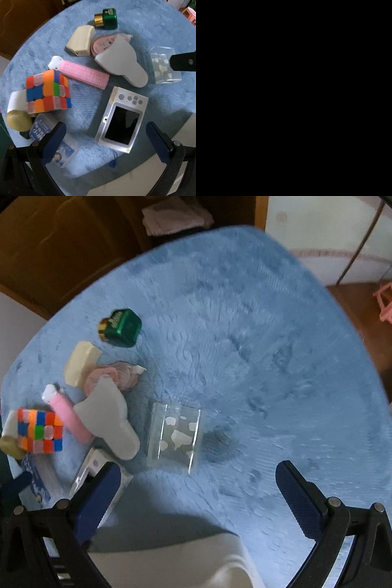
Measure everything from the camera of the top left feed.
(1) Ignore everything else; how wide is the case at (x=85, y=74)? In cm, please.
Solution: roughly 2.3 centimetres
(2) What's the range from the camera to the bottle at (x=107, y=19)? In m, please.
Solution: roughly 0.144 metres
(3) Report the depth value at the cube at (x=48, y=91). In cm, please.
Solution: roughly 11.2 centimetres
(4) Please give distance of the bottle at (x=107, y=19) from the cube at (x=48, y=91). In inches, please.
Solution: roughly 6.3 inches
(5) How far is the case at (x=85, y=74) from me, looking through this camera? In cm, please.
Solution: roughly 14.2 centimetres
